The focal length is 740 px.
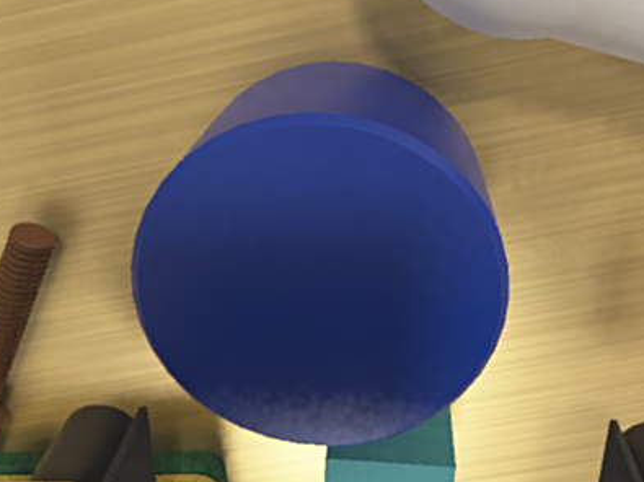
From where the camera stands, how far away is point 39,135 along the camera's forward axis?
0.444 feet

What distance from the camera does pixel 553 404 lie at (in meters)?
0.149

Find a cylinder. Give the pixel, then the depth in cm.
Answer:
[323,259], 10.1 cm

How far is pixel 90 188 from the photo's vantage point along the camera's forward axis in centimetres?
13.9

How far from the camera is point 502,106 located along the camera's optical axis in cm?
12.4

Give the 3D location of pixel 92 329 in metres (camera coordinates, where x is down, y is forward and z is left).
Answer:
(0.017, 0.152, 0.045)

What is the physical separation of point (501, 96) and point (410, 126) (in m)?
0.034

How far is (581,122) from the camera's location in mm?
124

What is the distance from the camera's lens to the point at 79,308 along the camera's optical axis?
0.491ft

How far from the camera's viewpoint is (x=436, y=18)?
11.9 cm

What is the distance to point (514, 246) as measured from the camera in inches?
5.33

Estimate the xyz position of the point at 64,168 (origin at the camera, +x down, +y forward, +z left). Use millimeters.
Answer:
(-13, 137, 46)
